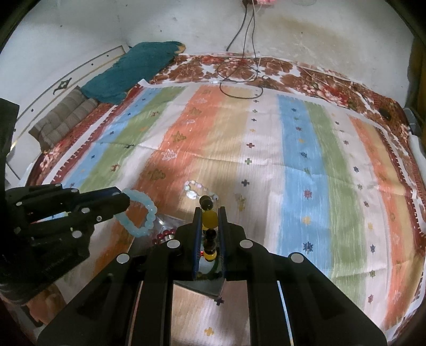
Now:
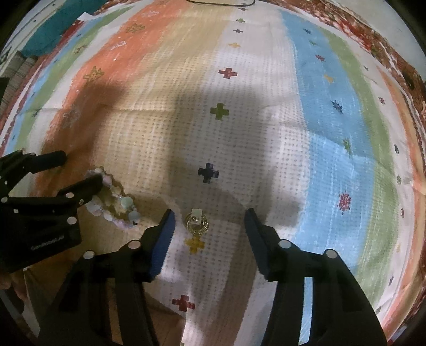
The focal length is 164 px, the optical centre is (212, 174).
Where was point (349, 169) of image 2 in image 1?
[309, 180]
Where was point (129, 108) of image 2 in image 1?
[207, 157]
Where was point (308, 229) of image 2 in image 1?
[288, 203]
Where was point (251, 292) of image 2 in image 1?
[266, 228]
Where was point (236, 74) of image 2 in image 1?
[254, 145]
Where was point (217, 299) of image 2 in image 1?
[251, 232]
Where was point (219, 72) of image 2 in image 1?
[246, 145]
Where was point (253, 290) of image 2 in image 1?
[267, 227]
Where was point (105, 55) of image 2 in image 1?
[182, 126]
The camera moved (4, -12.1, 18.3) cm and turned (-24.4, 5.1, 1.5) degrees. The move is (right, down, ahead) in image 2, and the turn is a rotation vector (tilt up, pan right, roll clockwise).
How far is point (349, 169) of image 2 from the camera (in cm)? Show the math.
Match in image 1: (309, 180)
Lens distortion: too large to triangulate
Depth ≈ 12.7 cm
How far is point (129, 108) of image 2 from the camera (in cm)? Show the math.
Match in image 1: (207, 157)
Lens distortion: too large to triangulate
Depth ≈ 14.3 cm
